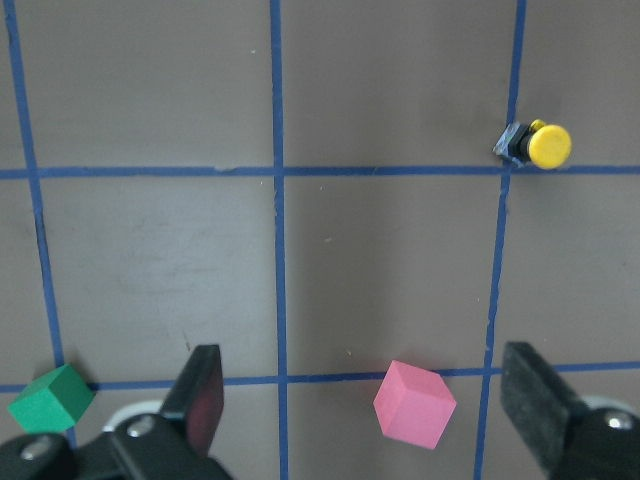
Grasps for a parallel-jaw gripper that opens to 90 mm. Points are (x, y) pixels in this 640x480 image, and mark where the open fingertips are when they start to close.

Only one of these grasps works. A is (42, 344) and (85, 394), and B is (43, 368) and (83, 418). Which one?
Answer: B

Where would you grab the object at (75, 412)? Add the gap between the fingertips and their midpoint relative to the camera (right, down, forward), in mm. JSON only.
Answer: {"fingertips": [[23, 375], [91, 419]], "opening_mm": 84, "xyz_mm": [-289, 171, 499]}

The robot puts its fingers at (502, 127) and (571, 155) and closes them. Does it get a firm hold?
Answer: Yes

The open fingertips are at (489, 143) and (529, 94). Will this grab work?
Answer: No

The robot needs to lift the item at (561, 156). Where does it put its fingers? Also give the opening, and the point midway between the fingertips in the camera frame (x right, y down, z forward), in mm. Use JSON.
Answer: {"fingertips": [[531, 177], [541, 113]], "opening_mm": 59, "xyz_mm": [197, -88, 442]}

